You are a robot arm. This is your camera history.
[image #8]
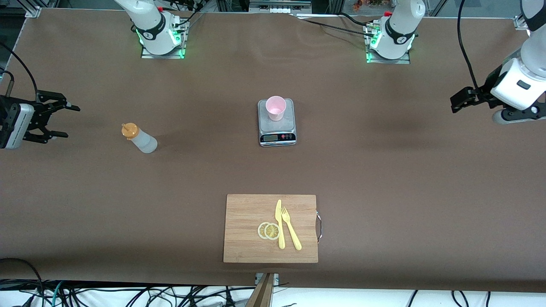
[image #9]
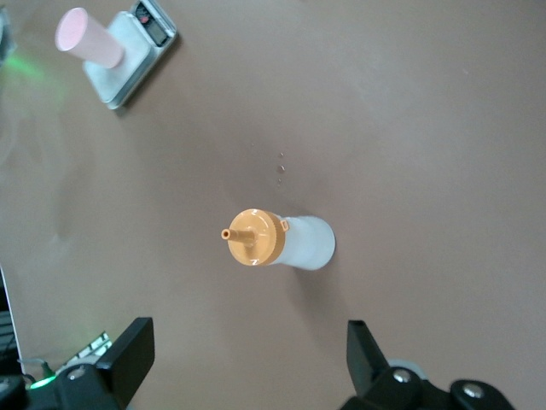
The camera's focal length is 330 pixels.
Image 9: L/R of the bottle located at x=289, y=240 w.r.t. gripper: right
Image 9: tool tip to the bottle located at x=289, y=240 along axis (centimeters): 15.5
